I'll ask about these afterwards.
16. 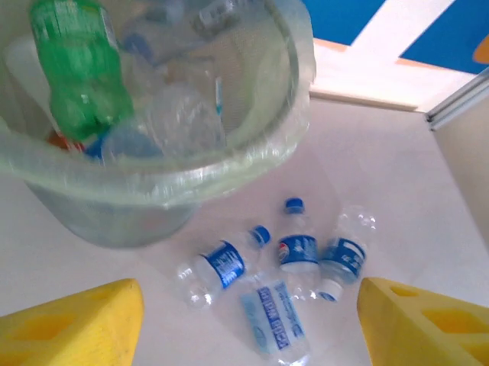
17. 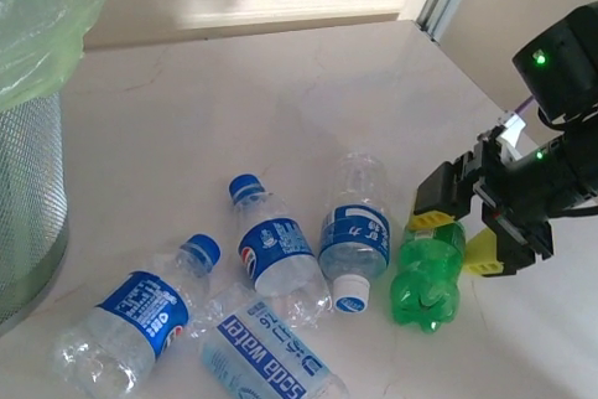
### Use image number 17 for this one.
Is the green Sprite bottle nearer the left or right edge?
right

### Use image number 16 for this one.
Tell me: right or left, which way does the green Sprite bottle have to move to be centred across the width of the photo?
right

